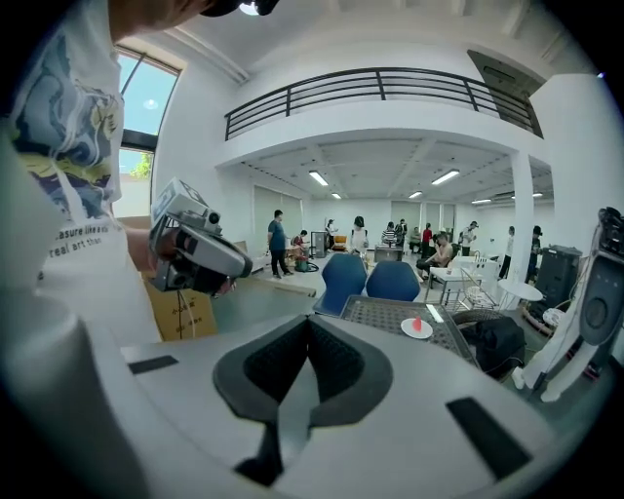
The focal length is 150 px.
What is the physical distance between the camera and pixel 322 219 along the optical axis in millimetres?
5985

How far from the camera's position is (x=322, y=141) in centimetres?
199.1

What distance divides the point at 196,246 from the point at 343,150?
10.670 ft

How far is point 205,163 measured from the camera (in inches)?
92.15

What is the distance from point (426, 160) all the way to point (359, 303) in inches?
139.51

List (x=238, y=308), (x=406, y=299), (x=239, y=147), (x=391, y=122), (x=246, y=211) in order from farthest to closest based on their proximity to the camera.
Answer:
(x=246, y=211), (x=239, y=147), (x=238, y=308), (x=391, y=122), (x=406, y=299)

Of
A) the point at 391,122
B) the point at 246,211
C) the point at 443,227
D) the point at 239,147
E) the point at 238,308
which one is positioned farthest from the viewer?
the point at 443,227

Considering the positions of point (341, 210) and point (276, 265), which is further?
point (341, 210)

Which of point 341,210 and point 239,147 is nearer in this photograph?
point 239,147

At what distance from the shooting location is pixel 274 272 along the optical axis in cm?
380.7

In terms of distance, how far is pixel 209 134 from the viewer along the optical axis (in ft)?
7.27

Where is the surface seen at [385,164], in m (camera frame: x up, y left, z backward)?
(1.967, -1.825, -3.125)

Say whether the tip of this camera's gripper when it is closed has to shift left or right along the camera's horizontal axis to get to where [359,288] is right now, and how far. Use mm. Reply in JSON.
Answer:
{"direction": "right", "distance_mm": 470}

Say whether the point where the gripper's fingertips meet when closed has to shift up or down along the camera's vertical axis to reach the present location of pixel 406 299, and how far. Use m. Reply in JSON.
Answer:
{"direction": "down", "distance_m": 0.396}

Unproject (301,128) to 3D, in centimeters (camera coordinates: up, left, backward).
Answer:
(172.5, 13.6, -185.1)

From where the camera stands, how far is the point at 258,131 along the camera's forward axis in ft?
6.91

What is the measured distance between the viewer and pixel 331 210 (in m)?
5.83

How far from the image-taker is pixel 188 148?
6.359 ft

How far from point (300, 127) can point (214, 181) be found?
207.4 centimetres

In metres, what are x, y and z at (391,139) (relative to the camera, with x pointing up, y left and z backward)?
(1.811, -1.390, -2.047)

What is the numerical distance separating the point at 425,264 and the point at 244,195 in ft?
15.87

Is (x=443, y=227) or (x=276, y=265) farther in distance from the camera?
(x=443, y=227)

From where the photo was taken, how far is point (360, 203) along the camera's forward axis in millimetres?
5403

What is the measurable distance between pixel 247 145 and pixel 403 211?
573.7 cm

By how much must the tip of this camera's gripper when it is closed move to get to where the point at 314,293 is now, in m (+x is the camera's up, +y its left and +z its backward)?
(-0.924, -0.075, -2.724)

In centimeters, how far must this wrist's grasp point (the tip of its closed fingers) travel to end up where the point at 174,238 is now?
19.2

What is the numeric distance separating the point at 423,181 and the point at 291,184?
4.68 metres
